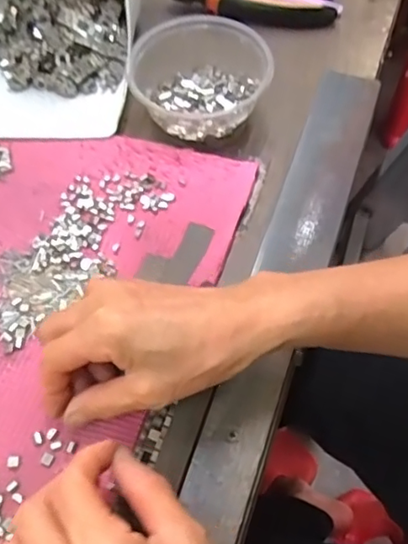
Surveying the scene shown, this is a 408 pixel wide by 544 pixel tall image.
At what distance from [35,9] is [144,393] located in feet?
1.211

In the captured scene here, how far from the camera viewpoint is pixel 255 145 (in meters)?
0.463

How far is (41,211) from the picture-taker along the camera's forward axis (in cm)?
42.7

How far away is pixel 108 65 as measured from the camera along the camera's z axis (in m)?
0.491

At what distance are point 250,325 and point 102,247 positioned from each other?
15.3cm

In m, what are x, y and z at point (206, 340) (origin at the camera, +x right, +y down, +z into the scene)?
(0.001, 0.035, 0.291)

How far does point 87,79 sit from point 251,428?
315mm

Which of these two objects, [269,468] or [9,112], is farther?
[269,468]

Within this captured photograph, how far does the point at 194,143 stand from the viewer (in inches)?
17.65

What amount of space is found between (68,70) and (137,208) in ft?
0.496

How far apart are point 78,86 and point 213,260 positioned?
0.199m

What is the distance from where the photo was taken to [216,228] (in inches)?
16.17

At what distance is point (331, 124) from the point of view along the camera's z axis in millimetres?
459

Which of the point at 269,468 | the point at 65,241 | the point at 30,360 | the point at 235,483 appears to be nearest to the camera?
the point at 235,483

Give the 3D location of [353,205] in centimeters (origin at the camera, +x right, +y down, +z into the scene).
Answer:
(29.5, -13.0, 112.7)

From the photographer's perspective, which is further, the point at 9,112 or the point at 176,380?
the point at 9,112

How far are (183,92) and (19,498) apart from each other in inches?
12.88

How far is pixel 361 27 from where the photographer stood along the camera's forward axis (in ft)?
1.760

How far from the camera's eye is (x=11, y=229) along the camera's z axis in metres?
0.421

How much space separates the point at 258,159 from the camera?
0.451 m

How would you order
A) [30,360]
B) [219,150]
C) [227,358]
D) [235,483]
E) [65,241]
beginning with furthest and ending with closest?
[219,150] → [65,241] → [30,360] → [235,483] → [227,358]

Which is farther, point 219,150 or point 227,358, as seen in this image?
point 219,150

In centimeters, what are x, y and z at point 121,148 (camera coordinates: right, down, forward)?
(-6.3, -9.4, 45.4)
